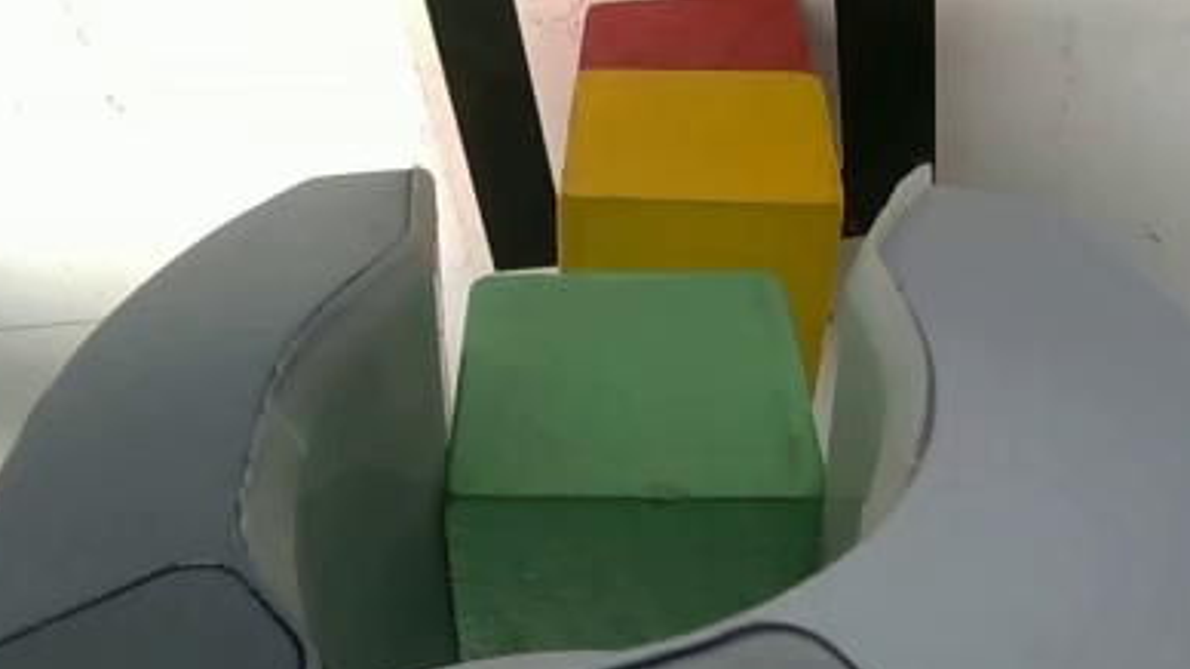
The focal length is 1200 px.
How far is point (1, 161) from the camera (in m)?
0.288
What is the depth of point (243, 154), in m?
0.275
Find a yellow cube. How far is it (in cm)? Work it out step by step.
Location: (700, 170)
Opposite edges: (562, 202), (839, 233)
Size in pixels = √((839 − 562)² + (233 − 202)²) = 279 px
Physical size ≈ 3.9 cm
Depth = focal length × physical size / size in pixels = 1200 × 3.9 / 279 = 16.8 cm
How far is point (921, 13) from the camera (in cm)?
22.8
